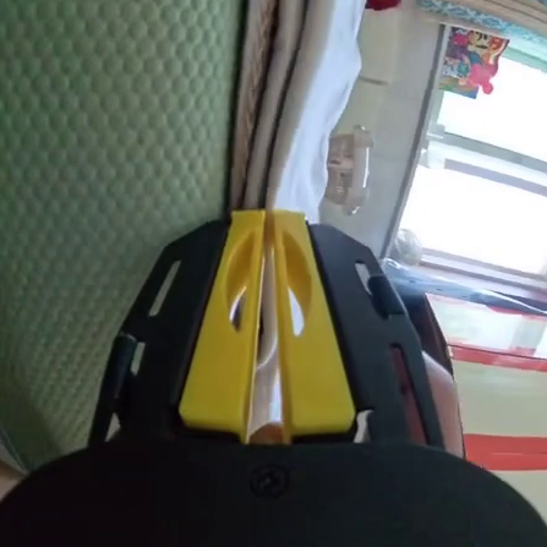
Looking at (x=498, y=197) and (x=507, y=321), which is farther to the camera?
(x=498, y=197)

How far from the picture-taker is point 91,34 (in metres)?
0.108

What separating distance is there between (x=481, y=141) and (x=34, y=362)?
294.8 cm

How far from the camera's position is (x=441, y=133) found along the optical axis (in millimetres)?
2214

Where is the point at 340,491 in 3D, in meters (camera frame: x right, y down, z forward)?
(0.010, 0.035, 0.049)

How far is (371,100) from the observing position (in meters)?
2.051

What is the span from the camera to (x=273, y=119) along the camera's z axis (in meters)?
0.205

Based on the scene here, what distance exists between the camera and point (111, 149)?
139mm

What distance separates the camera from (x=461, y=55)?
186.2 cm

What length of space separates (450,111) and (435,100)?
7.04 inches

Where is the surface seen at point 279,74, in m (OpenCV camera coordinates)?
(0.004, -0.125, 0.193)

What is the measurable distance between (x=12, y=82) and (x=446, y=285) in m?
2.482

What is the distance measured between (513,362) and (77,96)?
210.8 cm

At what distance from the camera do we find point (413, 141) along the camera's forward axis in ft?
7.084

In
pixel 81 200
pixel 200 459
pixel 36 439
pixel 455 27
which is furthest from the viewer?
pixel 455 27

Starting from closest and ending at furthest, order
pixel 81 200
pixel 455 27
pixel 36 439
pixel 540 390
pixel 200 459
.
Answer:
1. pixel 200 459
2. pixel 81 200
3. pixel 36 439
4. pixel 540 390
5. pixel 455 27

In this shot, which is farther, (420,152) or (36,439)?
(420,152)

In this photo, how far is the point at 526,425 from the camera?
1.251m

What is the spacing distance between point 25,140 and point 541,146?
3265mm

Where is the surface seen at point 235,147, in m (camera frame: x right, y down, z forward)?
(-0.022, -0.072, 0.189)

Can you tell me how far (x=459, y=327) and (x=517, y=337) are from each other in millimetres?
450

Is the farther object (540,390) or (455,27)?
(455,27)

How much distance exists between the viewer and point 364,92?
201.4 centimetres
